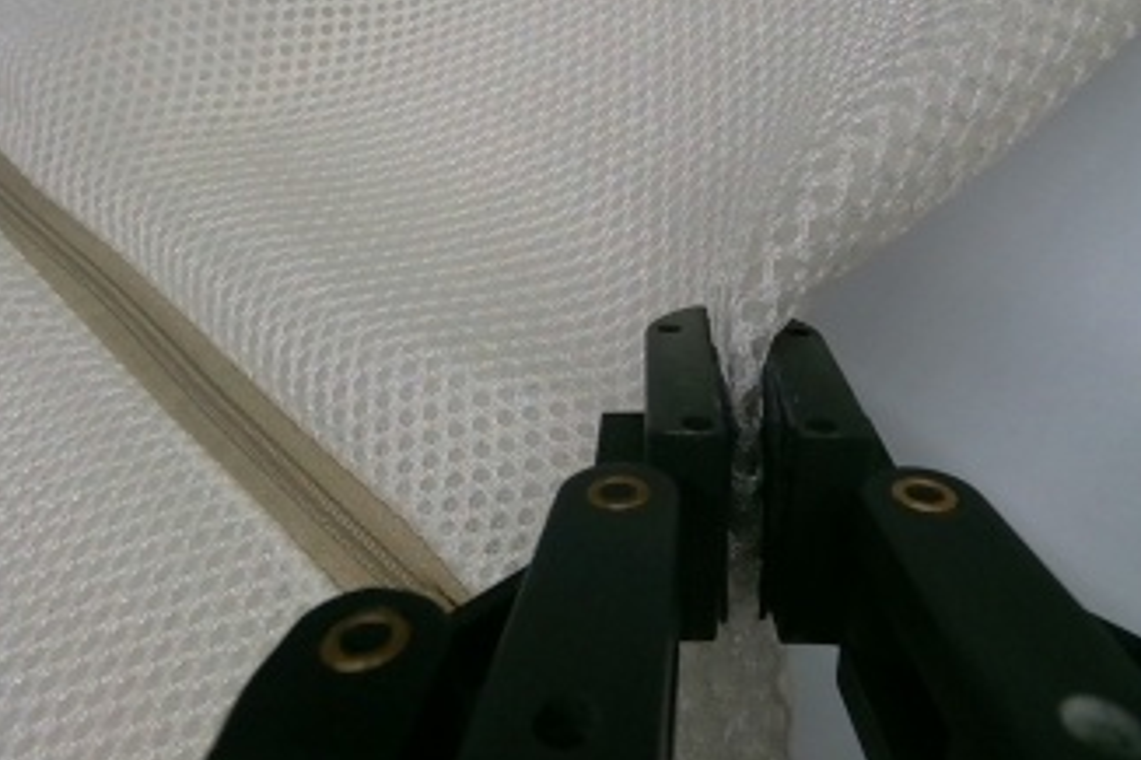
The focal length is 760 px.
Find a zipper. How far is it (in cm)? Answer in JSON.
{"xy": [183, 383], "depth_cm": 15.9}
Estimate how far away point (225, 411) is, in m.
0.149
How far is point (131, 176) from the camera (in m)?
0.185
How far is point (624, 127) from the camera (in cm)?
17.0
